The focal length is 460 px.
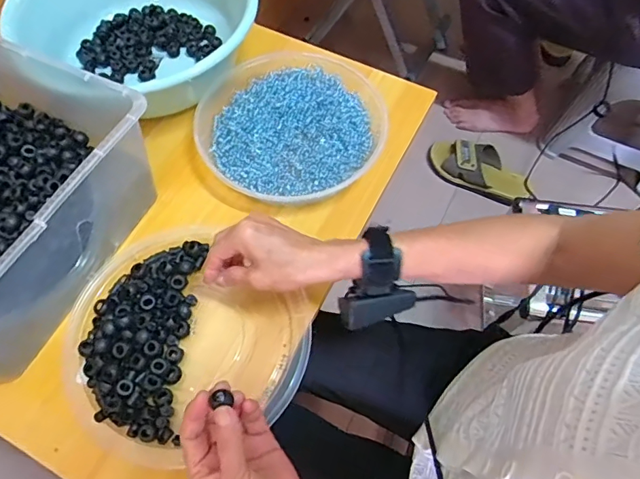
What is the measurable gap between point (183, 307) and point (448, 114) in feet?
3.224

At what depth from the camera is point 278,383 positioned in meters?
0.443

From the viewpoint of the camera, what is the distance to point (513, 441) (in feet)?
1.012

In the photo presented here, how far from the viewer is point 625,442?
0.219m

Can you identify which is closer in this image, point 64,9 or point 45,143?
point 45,143

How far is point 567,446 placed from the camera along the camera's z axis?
0.806 feet

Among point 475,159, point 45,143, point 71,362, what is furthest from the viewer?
point 475,159

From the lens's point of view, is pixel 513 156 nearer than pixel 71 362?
No

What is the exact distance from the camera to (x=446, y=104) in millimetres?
1229

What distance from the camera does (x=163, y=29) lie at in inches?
25.58

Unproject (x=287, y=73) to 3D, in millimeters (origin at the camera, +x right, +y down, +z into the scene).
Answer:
(-43, -216, 596)

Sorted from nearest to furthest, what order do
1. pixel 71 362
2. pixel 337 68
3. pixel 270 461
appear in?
pixel 270 461 → pixel 71 362 → pixel 337 68

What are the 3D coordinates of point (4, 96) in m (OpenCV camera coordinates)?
(-0.368, -0.168, 0.535)

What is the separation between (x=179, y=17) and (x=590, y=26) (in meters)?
0.739

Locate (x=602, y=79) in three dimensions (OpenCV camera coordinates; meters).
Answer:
(0.588, -0.332, 0.952)

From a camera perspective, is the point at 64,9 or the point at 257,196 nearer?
the point at 257,196

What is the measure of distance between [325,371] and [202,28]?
1.667 feet

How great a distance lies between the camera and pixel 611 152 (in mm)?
1077

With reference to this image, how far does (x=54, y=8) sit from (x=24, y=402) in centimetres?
49.1

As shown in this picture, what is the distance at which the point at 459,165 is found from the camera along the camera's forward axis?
110.3cm

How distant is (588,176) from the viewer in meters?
1.135

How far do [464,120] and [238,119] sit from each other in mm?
800

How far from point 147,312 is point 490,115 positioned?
1008 millimetres
